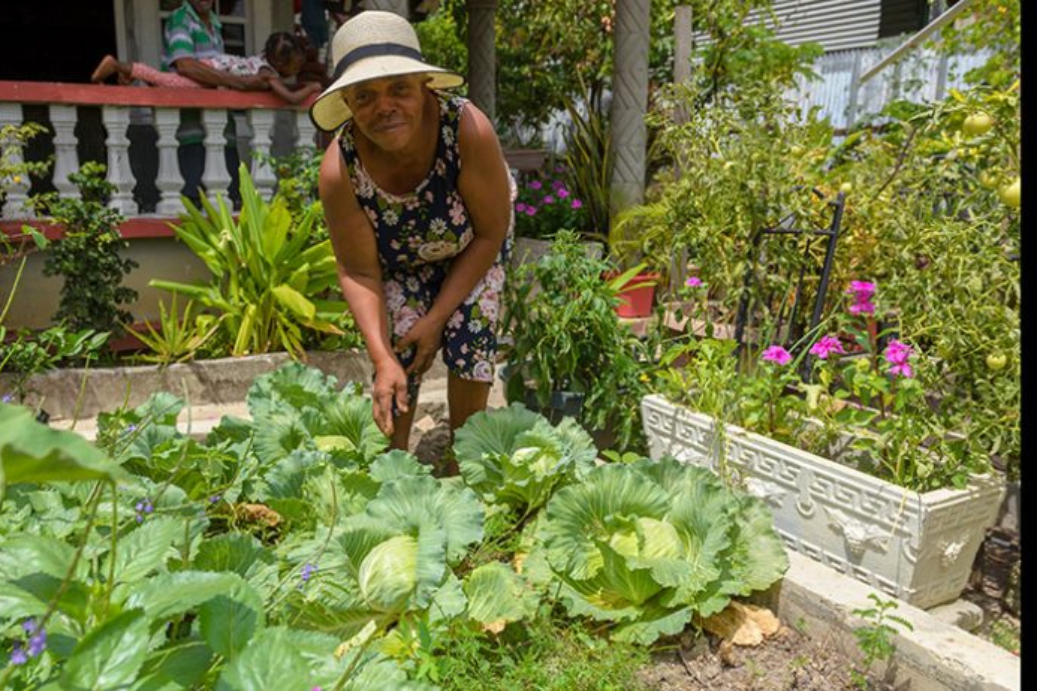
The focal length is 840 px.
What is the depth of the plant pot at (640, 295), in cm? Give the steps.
Endpoints: (641, 272), (641, 318)
Actual size ~ 28.3 cm
Apparent size = 318 - 272 = 46 px
Distance from the camera = focal length * actual size / apparent size = 840 * 28.3 / 46 = 516.8 cm
